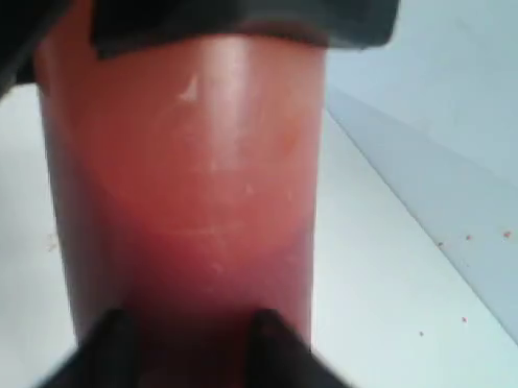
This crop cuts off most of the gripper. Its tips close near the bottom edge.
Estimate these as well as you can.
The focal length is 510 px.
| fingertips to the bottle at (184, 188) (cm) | 4.8 |
